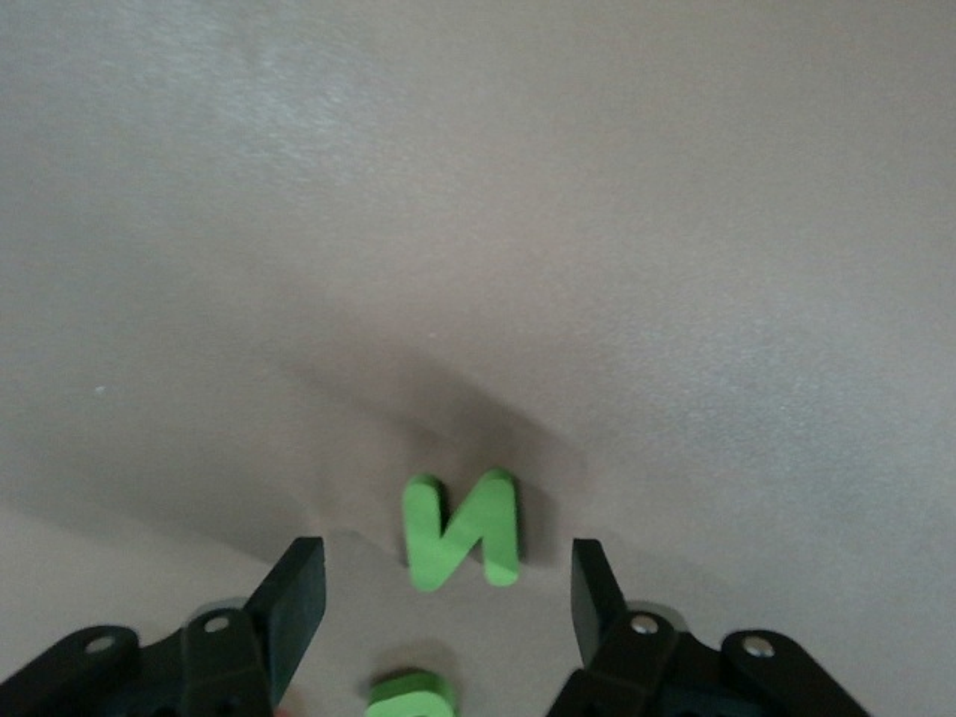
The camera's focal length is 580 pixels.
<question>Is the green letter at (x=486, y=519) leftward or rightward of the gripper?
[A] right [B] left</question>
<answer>A</answer>
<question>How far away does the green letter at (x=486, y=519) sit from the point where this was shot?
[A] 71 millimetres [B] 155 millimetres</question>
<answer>B</answer>
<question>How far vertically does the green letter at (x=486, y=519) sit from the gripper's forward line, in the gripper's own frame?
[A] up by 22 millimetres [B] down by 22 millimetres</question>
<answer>A</answer>
